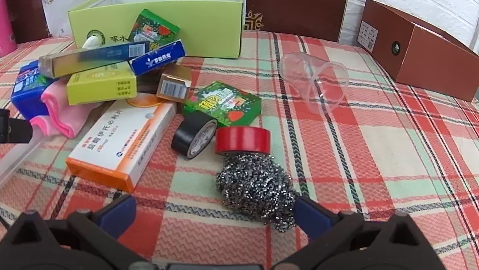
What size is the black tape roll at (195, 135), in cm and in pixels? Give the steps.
Actual size ≈ 4.2 cm
Opposite edges: (182, 155), (206, 114)
Apparent size = √((206 − 182)² + (155 − 114)²) = 48 px
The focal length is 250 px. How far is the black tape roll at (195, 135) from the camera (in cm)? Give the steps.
Depth = focal length × actual size / apparent size = 250 × 4.2 / 48 = 21.9 cm
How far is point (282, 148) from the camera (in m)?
0.233
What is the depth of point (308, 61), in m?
0.258
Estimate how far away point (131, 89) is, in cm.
21.5
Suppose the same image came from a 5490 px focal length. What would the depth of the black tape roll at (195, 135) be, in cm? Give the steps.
Depth = focal length × actual size / apparent size = 5490 × 4.2 / 48 = 480.4 cm
